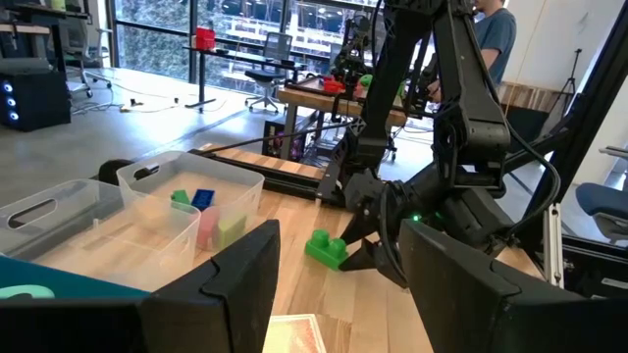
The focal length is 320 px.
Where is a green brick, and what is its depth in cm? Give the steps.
Position in the image: (326, 250)
Edges: (310, 238), (345, 259)
Size in pixels = √((345 - 310)² + (259 - 238)²) = 41 px
Physical size ≈ 6.1 cm
Depth = focal length × physical size / size in pixels = 320 × 6.1 / 41 = 47.6 cm
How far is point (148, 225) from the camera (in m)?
0.481
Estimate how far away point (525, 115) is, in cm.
418.0
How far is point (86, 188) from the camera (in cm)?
44.7
